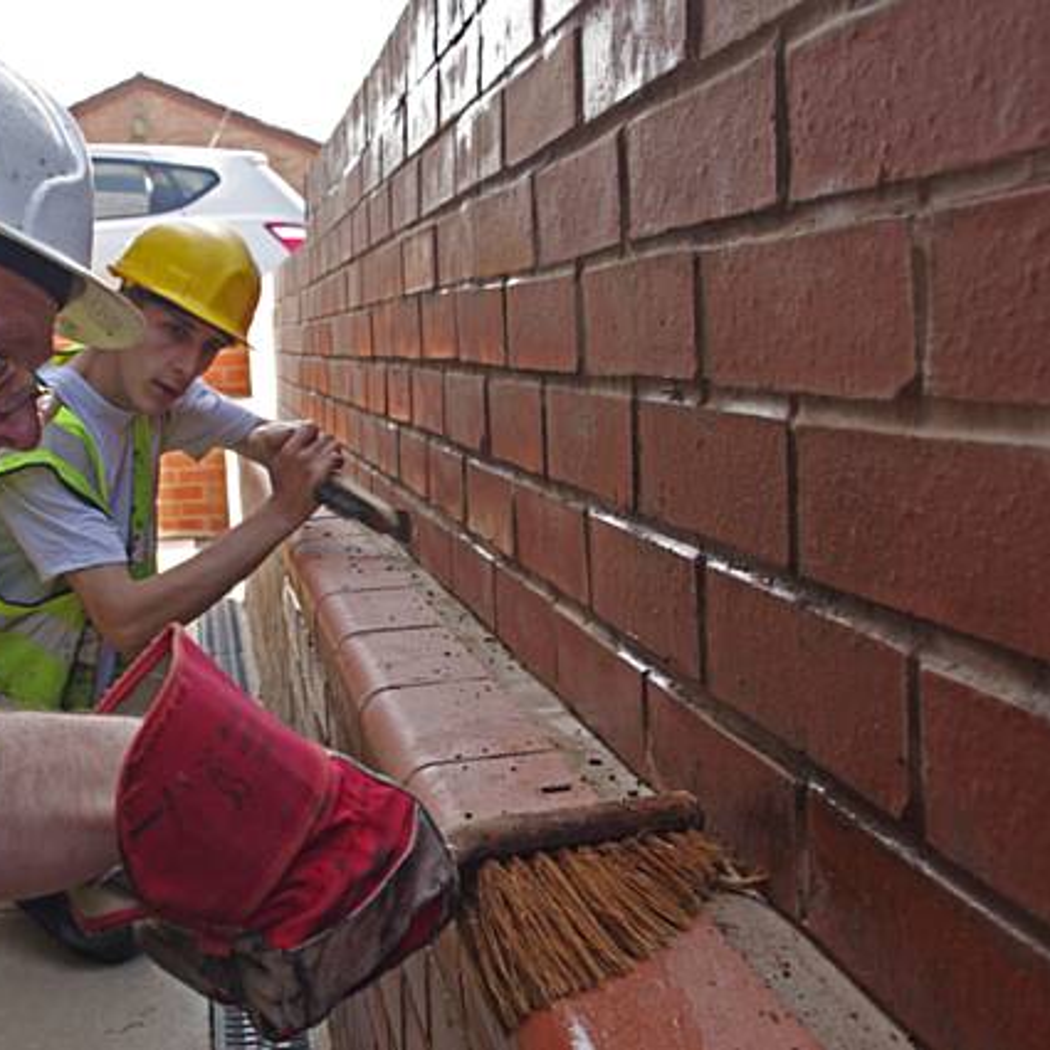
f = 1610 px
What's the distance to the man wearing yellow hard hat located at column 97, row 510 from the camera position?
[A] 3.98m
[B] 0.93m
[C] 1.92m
[C]
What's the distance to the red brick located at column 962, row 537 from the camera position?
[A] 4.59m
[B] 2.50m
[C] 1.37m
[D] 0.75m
[D]
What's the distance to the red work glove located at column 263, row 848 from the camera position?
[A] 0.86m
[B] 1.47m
[A]
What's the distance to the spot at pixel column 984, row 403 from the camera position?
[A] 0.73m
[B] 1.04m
[A]
